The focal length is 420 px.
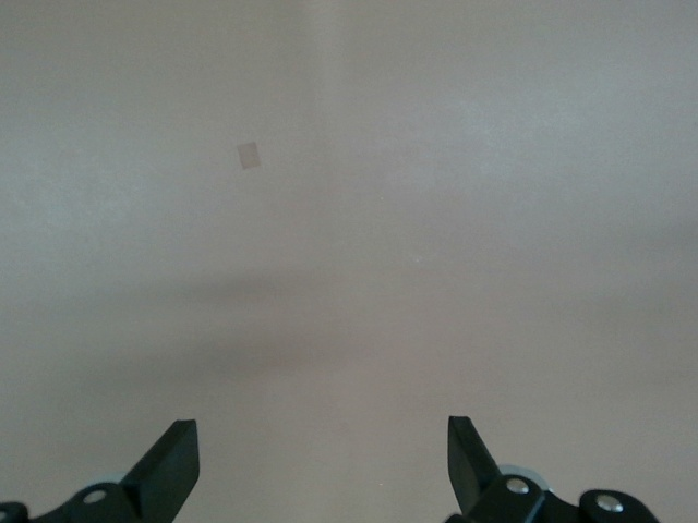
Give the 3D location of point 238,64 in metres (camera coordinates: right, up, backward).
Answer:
(-0.133, 0.236, -0.491)

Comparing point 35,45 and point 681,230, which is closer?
point 35,45

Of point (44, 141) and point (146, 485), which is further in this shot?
point (44, 141)

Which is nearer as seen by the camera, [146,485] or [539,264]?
[146,485]

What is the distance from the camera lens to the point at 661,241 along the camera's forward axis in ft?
1.727

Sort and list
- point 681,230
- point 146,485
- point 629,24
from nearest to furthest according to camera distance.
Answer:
point 146,485 → point 629,24 → point 681,230

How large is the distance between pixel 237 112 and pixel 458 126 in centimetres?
26.4

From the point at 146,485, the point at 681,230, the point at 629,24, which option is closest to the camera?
the point at 146,485

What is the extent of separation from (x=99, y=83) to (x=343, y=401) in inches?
19.41

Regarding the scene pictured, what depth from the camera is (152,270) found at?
532 mm

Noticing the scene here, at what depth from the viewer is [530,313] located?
54.2 centimetres

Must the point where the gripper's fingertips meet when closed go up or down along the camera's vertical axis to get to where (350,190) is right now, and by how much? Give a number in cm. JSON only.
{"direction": "up", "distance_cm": 15.5}

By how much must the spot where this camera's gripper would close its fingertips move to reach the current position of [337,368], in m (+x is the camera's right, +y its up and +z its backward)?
(-0.009, -0.072, -0.390)

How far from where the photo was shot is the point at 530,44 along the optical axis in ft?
1.601

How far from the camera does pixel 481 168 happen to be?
51.2cm

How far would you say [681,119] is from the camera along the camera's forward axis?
502mm

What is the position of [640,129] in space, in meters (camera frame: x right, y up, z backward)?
(0.347, 0.165, -0.504)

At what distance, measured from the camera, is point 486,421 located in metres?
0.567

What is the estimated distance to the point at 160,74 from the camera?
0.493 metres

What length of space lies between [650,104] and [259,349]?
0.566 metres

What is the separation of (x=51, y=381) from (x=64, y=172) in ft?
0.904

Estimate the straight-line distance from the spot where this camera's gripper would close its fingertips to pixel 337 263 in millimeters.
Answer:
372

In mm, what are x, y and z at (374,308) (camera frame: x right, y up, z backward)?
(28, -54, -541)

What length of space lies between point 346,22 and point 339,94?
8.0cm

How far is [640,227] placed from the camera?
0.523 metres

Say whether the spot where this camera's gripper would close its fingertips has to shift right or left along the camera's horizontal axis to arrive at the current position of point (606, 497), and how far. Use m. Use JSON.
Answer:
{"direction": "right", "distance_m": 0.068}

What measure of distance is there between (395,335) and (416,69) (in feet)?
1.066
